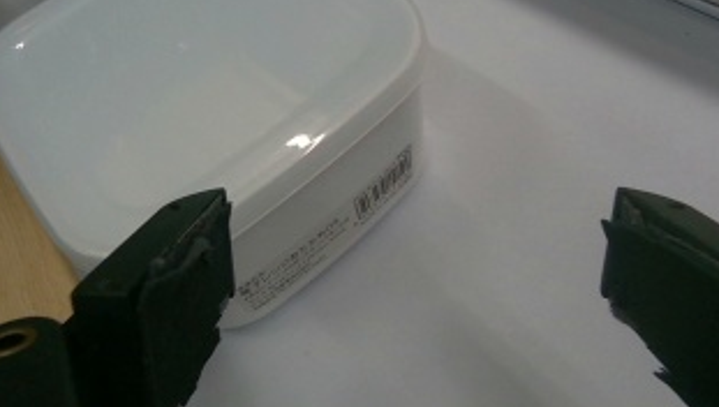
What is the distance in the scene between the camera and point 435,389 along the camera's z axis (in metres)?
0.15

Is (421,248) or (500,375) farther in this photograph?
(421,248)

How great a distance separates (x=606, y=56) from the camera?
0.20 meters

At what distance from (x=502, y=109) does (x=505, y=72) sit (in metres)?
0.02

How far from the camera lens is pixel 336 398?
0.506 feet

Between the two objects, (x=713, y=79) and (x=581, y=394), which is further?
(x=713, y=79)

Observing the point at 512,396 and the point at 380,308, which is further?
the point at 380,308

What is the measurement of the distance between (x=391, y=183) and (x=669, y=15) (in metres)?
0.15

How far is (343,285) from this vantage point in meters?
0.17

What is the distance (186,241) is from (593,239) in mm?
136

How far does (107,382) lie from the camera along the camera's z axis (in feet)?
0.23

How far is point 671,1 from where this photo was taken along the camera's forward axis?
0.701 ft

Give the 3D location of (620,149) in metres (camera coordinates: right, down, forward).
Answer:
(0.096, -0.020, 0.181)

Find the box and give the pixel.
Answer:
(199, 86)

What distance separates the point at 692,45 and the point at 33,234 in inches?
11.46

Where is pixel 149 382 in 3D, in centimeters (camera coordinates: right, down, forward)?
(-2.8, 2.4, 6.9)

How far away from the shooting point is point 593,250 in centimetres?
16.3

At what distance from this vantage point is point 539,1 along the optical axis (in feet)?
0.75
